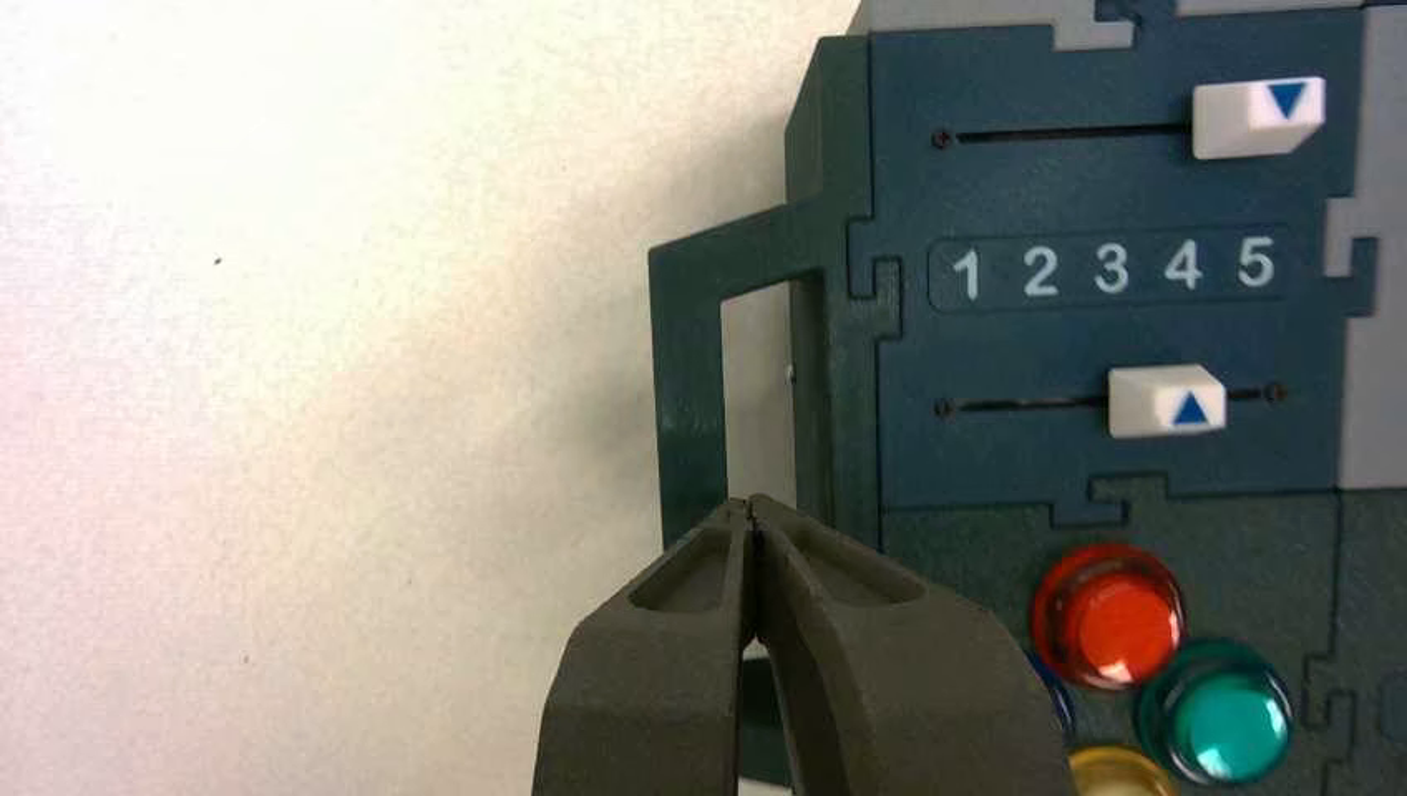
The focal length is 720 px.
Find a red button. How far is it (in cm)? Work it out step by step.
Pixel: (1105, 606)
Edges: (1107, 544), (1107, 689)
Size in pixels = 689 - 544 = 145 px
Real size ≈ 3.1 cm
Depth = focal length × real size / size in pixels = 720 × 3.1 / 145 = 15.4 cm
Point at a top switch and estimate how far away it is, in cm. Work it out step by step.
Pixel: (1258, 116)
Edges: (1256, 82), (1262, 155)
Size in pixels = √((1262 - 1256)² + (155 - 82)²) = 73 px
Real size ≈ 1.4 cm
Depth = focal length × real size / size in pixels = 720 × 1.4 / 73 = 13.8 cm
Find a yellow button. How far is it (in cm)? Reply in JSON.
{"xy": [1105, 762], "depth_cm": 15.9}
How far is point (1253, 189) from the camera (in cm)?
14.9
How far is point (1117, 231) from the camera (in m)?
0.15
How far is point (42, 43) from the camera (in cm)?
22.9
